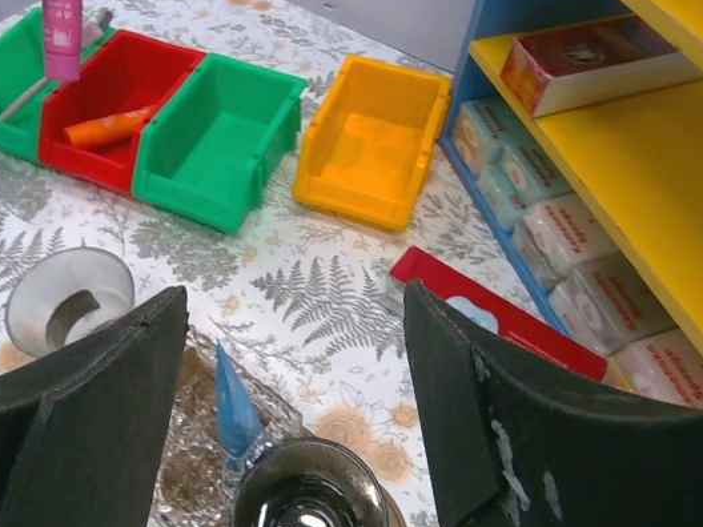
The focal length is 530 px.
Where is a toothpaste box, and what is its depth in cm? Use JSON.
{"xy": [570, 67], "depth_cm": 40.9}
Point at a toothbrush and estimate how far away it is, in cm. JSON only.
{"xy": [93, 31], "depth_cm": 59.1}
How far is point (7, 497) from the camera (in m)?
0.061
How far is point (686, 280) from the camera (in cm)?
34.3
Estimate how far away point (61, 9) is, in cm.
41.6
